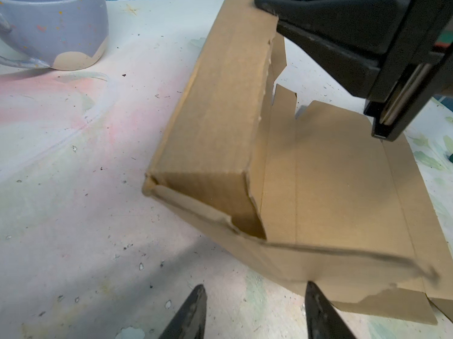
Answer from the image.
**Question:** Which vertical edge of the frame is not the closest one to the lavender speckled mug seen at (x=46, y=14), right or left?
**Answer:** right

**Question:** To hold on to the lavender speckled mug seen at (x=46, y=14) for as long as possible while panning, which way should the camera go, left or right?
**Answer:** left

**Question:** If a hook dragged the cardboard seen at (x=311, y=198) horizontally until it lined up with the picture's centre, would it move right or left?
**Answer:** left

